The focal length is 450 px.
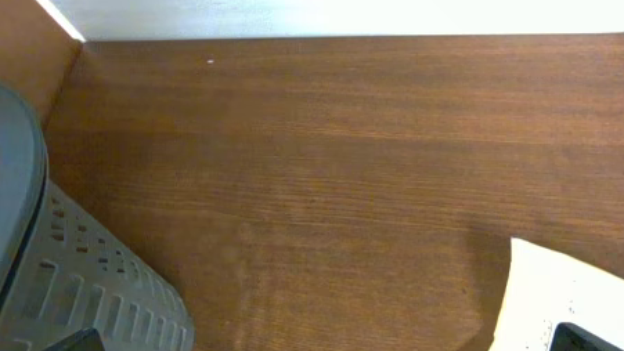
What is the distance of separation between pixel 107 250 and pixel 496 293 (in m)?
0.32

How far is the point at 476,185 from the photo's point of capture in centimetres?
44.7

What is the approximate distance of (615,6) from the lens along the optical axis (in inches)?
18.42

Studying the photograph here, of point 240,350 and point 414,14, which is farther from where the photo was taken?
point 414,14

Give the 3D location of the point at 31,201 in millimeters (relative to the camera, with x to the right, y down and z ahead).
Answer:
(-116, 11, 189)

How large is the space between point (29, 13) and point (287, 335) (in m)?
0.54

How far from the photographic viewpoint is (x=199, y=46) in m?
0.63

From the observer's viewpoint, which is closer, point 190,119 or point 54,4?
point 190,119

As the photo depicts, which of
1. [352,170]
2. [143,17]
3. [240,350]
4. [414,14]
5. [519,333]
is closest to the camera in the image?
[519,333]

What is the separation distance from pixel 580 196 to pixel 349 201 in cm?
22.5

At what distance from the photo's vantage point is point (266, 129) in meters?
0.54

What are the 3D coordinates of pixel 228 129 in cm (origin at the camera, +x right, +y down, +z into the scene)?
(-10.0, -5.6, 55.1)

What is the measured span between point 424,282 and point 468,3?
315mm

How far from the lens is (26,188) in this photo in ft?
0.62

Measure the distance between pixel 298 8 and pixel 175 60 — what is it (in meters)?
0.19

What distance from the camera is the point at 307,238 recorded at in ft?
1.51

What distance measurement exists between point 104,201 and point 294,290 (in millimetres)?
264

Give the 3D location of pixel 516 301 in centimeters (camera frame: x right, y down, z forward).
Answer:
(17.1, 10.6, 36.2)

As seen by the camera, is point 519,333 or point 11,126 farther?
point 519,333

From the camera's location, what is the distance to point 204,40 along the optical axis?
0.63 metres

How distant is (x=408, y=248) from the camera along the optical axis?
0.43m

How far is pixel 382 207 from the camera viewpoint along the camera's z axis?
0.46m

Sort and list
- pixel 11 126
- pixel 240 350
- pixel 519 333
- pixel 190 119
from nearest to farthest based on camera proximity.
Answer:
pixel 11 126, pixel 519 333, pixel 240 350, pixel 190 119
